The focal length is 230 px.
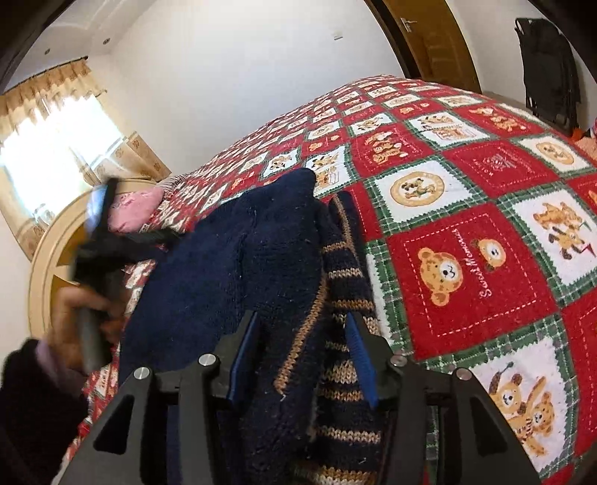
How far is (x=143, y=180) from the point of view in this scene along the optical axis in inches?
61.64

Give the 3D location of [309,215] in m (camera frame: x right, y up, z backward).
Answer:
(0.006, 0.028, -0.152)

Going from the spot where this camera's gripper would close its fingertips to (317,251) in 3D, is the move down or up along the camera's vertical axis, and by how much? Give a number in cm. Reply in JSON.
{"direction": "up", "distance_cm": 4.0}

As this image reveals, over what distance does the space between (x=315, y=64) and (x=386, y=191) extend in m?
2.077

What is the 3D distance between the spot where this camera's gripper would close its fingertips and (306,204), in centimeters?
7.9

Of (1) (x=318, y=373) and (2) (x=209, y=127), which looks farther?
(2) (x=209, y=127)

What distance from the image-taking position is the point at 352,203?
0.188 meters

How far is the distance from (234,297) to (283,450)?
9.1 centimetres

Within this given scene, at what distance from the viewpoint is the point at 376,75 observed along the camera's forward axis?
152.1 cm

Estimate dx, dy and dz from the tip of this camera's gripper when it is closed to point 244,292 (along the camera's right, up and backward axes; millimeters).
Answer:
(-34, 15, -3)

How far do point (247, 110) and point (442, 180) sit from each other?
2.097m

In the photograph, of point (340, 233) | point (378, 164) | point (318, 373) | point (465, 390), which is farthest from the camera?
point (378, 164)

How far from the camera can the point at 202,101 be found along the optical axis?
161.4 cm

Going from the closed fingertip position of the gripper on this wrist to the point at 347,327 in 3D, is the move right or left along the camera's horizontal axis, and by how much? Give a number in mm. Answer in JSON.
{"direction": "right", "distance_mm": 21}

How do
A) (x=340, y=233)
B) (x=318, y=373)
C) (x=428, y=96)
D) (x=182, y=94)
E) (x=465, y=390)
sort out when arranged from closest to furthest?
(x=465, y=390), (x=318, y=373), (x=340, y=233), (x=428, y=96), (x=182, y=94)

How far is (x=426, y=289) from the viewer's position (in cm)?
12.3

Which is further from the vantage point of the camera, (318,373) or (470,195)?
(470,195)

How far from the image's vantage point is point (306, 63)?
147.7 cm

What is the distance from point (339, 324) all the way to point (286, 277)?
40 mm

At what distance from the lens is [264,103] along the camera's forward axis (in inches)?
67.13

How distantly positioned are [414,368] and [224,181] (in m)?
0.603

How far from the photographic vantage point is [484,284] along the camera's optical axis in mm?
100

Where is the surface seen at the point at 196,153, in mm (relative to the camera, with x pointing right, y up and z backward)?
(-1026, 1026, -1928)

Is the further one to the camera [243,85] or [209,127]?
[209,127]

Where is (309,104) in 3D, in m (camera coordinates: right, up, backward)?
(0.043, 0.809, -1.019)

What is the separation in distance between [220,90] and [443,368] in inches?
90.66

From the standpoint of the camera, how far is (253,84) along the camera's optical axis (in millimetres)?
1582
